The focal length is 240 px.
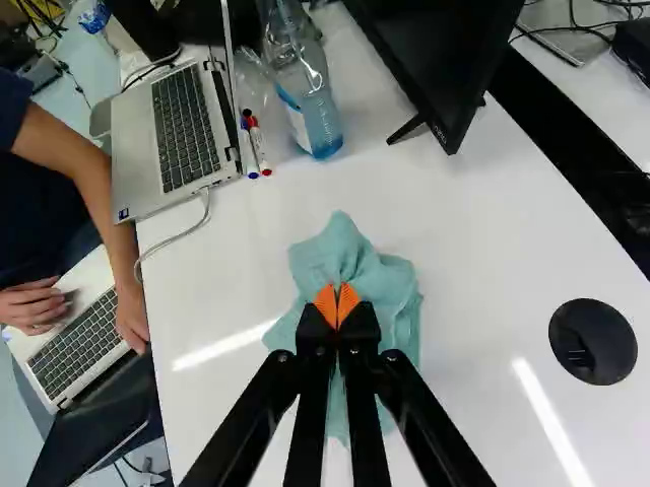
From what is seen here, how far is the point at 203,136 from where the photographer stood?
0.408 meters

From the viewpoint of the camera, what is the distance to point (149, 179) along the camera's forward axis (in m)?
0.401

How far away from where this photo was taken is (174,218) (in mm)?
384

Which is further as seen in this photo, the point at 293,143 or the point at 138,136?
the point at 138,136

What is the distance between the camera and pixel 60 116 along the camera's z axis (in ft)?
5.916

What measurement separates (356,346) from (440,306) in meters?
0.193

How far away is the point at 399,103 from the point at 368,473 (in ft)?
1.461

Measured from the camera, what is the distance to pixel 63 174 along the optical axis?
442mm

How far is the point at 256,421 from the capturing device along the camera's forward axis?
0.095 metres

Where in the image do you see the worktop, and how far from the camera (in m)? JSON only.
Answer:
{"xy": [488, 244], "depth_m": 0.298}

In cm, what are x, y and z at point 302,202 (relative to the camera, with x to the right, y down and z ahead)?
(-4.8, -7.4, 35.8)

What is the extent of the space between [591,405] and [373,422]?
0.297 metres

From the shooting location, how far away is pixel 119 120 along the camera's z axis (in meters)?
0.456

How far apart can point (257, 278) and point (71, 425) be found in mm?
533

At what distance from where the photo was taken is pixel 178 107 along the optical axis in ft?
1.450

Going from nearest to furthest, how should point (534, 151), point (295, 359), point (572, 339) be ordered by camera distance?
1. point (295, 359)
2. point (572, 339)
3. point (534, 151)

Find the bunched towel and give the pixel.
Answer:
(343, 252)

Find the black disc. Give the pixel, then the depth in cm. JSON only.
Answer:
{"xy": [599, 331], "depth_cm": 25.2}

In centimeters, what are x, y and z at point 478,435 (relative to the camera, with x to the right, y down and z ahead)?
(14.7, 18.7, 24.2)
